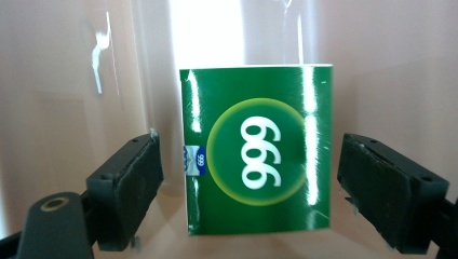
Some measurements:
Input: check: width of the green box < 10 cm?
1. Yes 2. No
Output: 1
